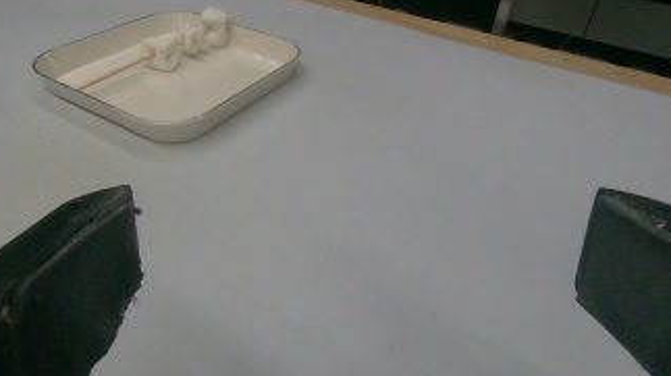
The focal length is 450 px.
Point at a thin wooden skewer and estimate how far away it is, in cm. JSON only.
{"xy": [111, 73], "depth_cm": 33.8}
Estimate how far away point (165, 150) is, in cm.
26.9
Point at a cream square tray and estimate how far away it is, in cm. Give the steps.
Location: (173, 104)
Edge pixels: (81, 107), (282, 40)
Size in pixels = sqrt((282 - 81)**2 + (107 - 40)**2) = 212 px
Physical size ~ 15.7 cm
Distance from the camera = focal length * physical size / size in pixels = 450 * 15.7 / 212 = 33.3 cm
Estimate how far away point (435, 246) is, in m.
0.221
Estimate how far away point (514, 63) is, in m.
0.386
